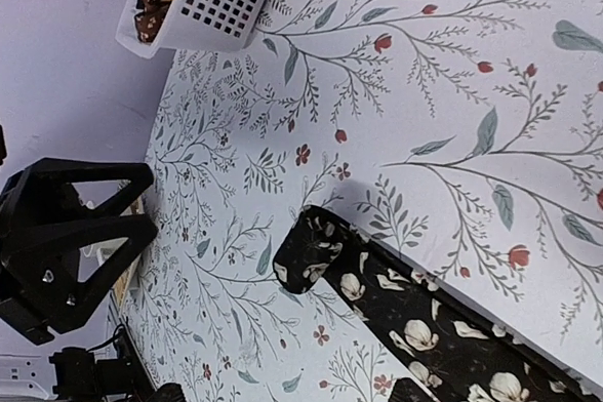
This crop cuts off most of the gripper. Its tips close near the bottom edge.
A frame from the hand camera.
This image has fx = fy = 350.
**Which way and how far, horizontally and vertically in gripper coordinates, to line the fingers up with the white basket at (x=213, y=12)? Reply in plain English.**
Go 6.7 cm left and 14.2 cm up.

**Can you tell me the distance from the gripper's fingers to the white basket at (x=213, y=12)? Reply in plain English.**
Distance is 33.1 cm.

